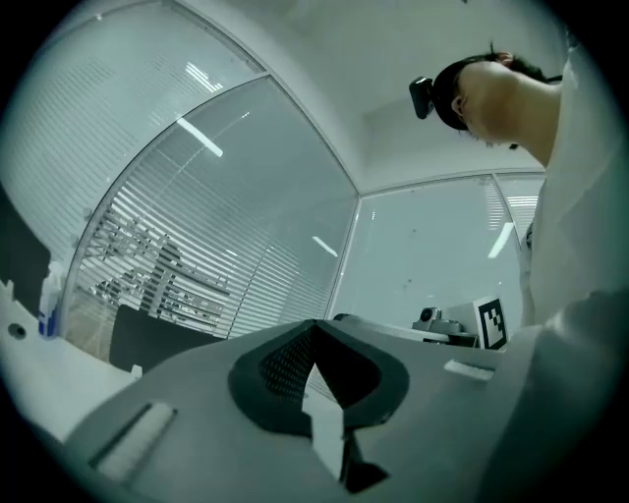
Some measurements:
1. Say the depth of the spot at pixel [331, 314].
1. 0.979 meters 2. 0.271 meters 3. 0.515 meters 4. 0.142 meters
1.
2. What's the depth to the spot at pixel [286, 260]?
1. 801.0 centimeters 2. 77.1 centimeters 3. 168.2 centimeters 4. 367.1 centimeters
2.
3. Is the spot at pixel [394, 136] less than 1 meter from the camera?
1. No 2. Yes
1.
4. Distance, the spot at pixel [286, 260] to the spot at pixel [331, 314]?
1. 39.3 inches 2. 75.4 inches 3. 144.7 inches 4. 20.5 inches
4.
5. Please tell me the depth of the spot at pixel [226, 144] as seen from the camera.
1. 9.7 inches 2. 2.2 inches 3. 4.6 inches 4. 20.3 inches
4.
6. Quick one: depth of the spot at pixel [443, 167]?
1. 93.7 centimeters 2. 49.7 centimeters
1.
